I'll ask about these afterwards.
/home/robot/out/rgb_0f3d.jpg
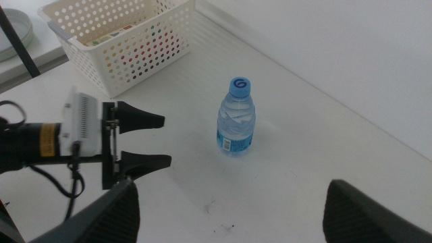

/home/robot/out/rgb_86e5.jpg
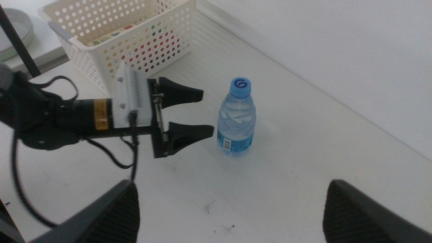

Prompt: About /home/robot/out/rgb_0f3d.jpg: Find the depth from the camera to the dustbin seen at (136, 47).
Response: 59.6 centimetres.

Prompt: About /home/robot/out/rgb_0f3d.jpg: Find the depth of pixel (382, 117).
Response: 61.8 centimetres.

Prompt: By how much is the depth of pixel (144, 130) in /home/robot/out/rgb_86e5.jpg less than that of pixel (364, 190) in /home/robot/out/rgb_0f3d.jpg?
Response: 12.2 centimetres.

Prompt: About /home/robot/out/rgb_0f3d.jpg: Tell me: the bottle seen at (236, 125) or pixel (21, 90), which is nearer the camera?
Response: The bottle seen at (236, 125).

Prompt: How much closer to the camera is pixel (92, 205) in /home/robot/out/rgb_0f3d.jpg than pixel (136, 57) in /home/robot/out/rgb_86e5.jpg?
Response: 52.3 centimetres.

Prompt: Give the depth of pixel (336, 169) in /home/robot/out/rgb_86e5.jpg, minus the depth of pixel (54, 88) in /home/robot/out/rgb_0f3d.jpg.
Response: -9.7 centimetres.

